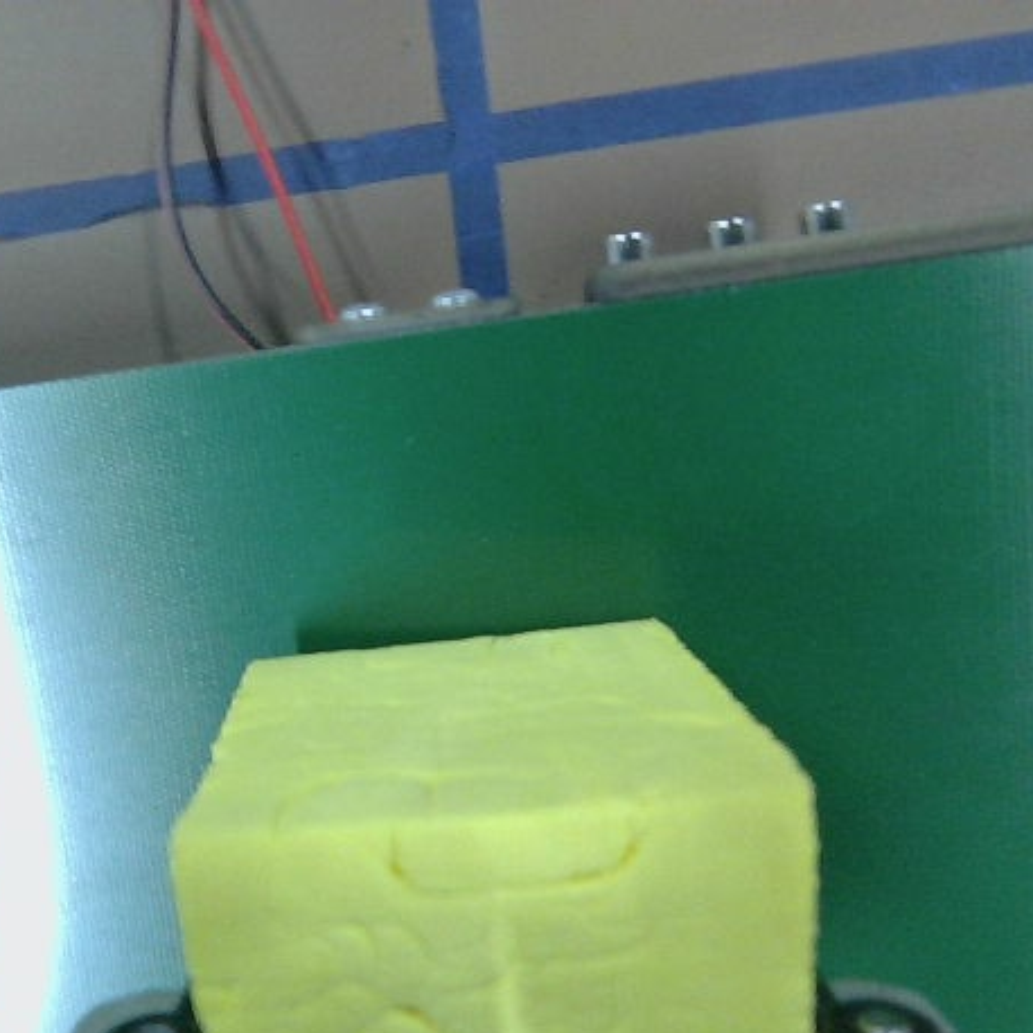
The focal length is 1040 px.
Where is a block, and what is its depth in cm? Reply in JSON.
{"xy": [492, 883], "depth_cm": 10.6}
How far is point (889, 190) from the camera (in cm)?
20.7
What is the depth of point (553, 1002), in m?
0.109
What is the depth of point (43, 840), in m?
0.175
